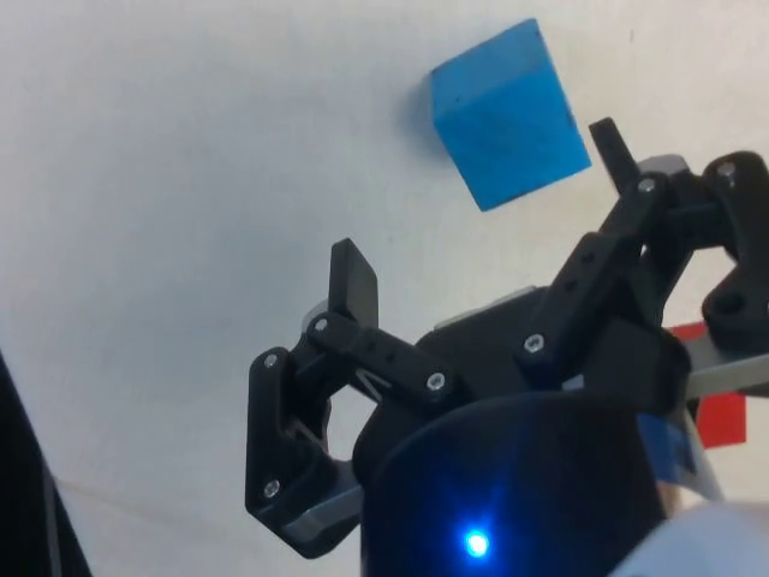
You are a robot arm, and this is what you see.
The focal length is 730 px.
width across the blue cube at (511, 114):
2 in
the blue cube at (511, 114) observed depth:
11 in
